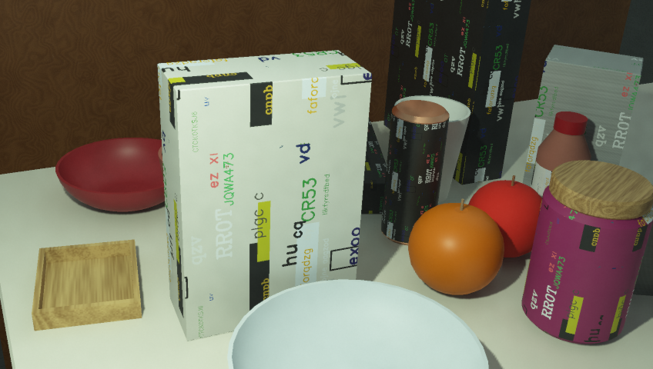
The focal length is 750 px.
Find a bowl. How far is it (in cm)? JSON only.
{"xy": [114, 174], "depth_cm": 82.3}
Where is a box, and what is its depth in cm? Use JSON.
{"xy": [259, 179], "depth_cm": 54.8}
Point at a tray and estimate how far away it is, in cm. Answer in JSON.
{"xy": [86, 285], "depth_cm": 64.1}
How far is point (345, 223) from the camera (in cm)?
59.6
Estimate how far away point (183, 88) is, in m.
0.498
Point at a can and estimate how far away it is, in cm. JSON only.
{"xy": [413, 165], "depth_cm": 69.0}
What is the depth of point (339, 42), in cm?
122.4
